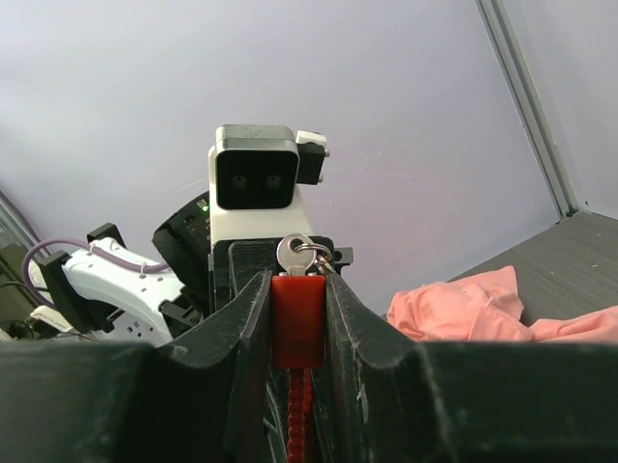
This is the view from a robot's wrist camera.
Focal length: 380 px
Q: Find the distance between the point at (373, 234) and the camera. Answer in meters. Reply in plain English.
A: Roughly 0.827 m from the viewpoint.
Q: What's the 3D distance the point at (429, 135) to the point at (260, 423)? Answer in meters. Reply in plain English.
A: About 0.758 m apart.
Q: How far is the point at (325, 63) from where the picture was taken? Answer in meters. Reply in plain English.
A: Close to 0.727 m.
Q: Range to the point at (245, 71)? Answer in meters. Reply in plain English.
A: It's about 0.729 m away.
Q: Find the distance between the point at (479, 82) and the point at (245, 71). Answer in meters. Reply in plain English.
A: Roughly 0.459 m in a straight line.
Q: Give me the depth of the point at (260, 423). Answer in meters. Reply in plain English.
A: Maybe 0.111 m.
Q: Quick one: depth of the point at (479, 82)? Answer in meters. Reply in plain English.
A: Estimated at 0.743 m.
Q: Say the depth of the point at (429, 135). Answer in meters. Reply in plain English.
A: Looks like 0.770 m.
